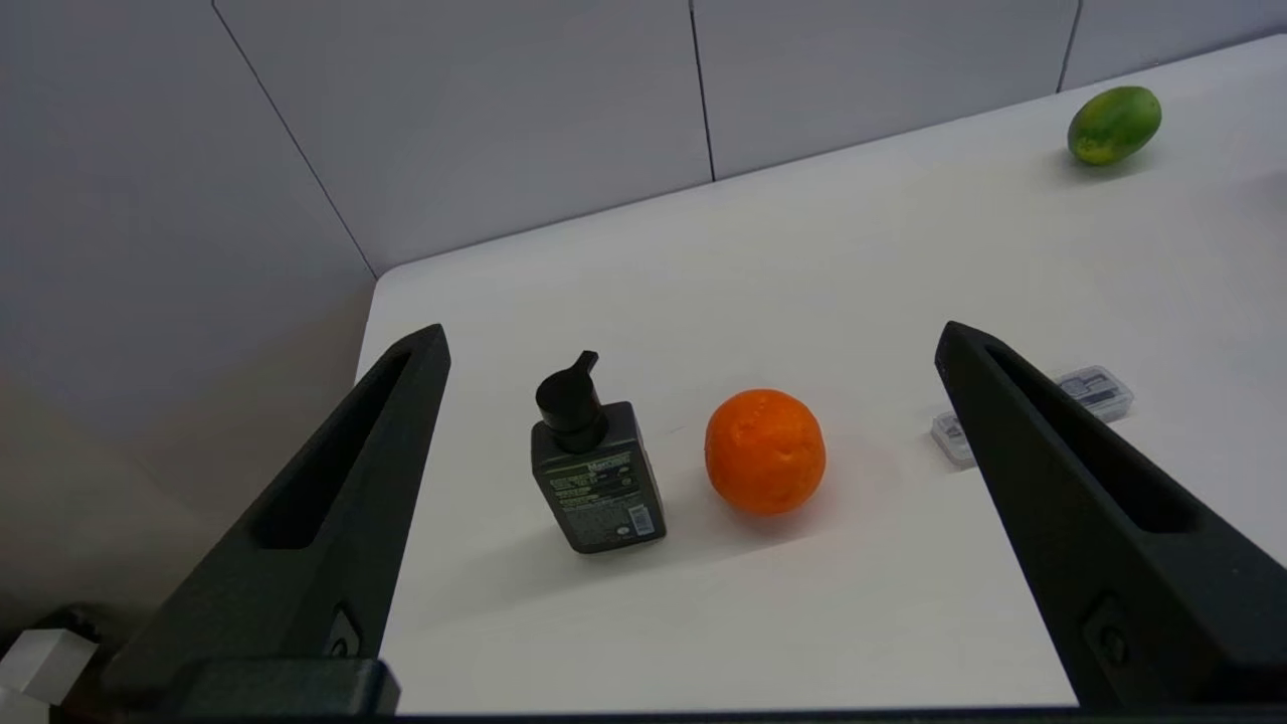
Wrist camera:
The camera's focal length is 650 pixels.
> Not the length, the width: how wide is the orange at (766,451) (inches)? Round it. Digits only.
3
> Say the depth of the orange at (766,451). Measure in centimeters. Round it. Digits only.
38
